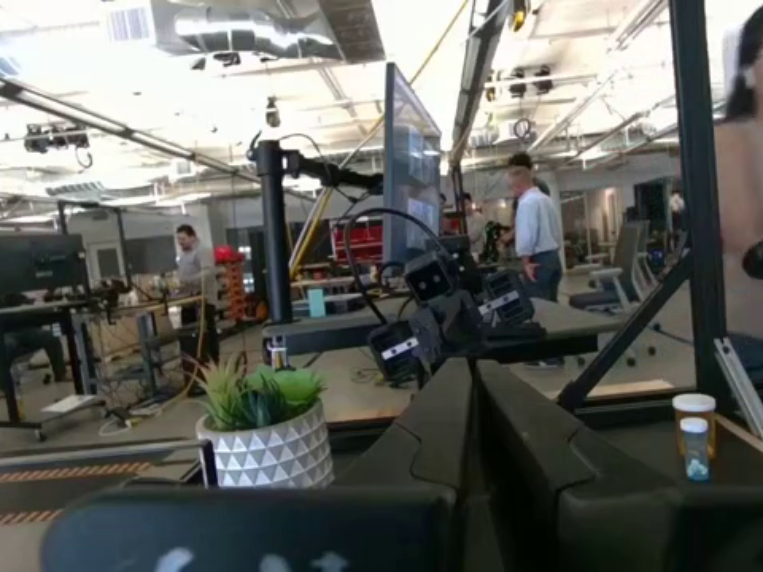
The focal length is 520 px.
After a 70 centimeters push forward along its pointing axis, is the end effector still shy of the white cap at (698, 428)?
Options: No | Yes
No
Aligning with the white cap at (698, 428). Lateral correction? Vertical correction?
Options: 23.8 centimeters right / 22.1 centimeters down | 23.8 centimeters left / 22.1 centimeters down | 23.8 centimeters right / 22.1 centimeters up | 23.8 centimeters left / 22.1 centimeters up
23.8 centimeters right / 22.1 centimeters down
